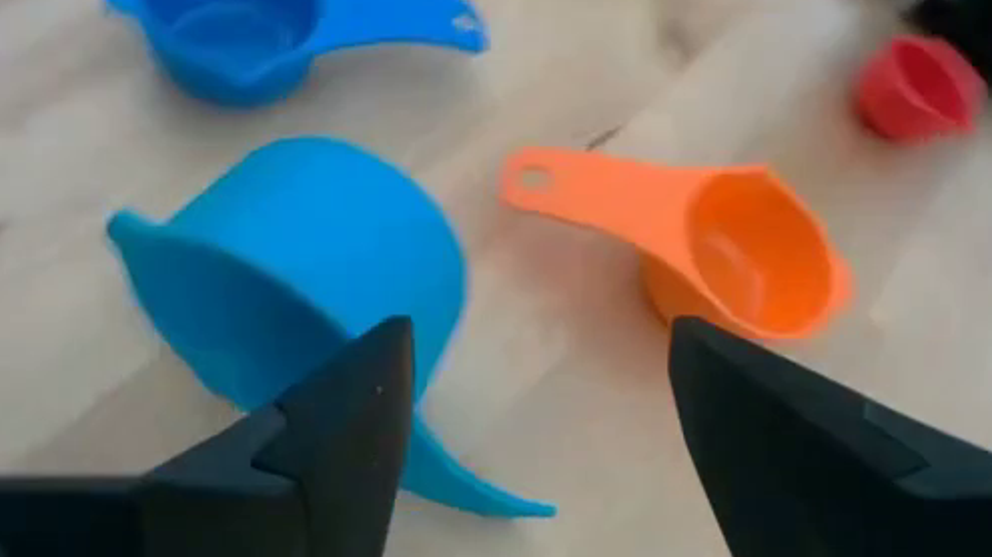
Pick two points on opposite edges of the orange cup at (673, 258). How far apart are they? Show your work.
Physical size ≈ 5.9 cm
Endpoints: (668, 321), (682, 170)
Apparent size = √((682 − 668)² + (321 − 170)²) = 152 px
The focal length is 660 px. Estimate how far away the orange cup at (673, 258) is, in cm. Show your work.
Depth = focal length × physical size ÷ apparent size = 660 × 5.9 ÷ 152 = 25.6 cm
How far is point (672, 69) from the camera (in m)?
0.337
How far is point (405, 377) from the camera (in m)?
0.102
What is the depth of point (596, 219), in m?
0.236
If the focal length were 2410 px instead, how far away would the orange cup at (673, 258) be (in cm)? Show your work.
Depth = focal length × physical size ÷ apparent size = 2410 × 5.9 ÷ 152 = 93.5 cm
